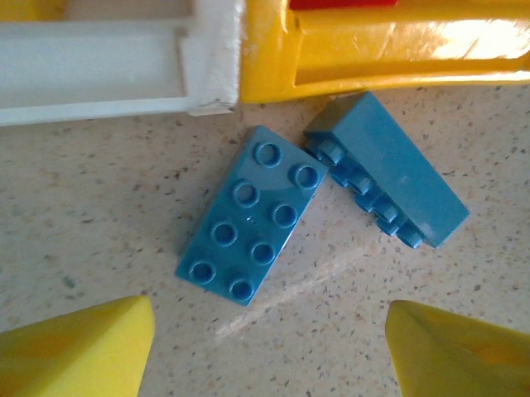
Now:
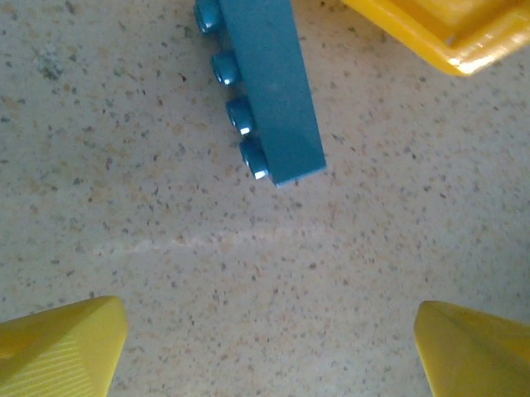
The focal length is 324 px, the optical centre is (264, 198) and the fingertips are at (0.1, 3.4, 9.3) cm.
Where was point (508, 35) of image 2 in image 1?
out of view
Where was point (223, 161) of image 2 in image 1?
[366, 241]
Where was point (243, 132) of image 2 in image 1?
[390, 219]
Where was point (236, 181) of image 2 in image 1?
[383, 250]
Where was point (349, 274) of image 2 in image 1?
[515, 279]
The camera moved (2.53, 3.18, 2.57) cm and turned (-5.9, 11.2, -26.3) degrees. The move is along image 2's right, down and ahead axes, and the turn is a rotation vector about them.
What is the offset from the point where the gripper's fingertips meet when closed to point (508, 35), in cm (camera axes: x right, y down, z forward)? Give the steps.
In image 1: out of view, so can't triangulate
Depth ~ 9.3 cm
Right of the camera = (x - centre x) * depth / focal length = (508 - 264) * 9.3 / 324 = 7.0 cm
Down from the camera = (y - centre y) * depth / focal length = (35 - 198) * 9.3 / 324 = -4.7 cm
Offset = (right, down, depth) - fingertips = (7.0, -4.7, 9.3) - (0.1, 3.4, 9.3) = (6.9, -8.1, 0.0) cm
Would the fingertips close on that exact spot? no
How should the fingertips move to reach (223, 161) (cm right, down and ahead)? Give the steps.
In image 1: (366, 241)
Lens distortion: small
Without the rotation = (366, 241) rotated by (5.9, -11.2, 26.3) degrees = (280, 232)
Parallax in y = 232 - 161 = 71 px
Pixels from centre = 232 - 198 = 34 px
Depth = (focal length * move down - pixels from centre * move ahead) / parallax = (324 * 3.18 - 34 * 2.57) / 71 = (1030.32 - 87.38) / 71 = 942.94 / 71 = 13.3 cm
Right of the camera = (x - centre x) * depth / focal length = (223 - 264) * 13.3 / 324 = -1.7 cm
Down from the camera = (y - centre y) * depth / focal length = (161 - 198) * 13.3 / 324 = -1.5 cm
Offset = (right, down, depth) - fingertips = (-1.7, -1.5, 13.3) - (0.1, 3.4, 9.3) = (-1.8, -4.9, 4.0) cm
Would the fingertips close on that exact spot? no
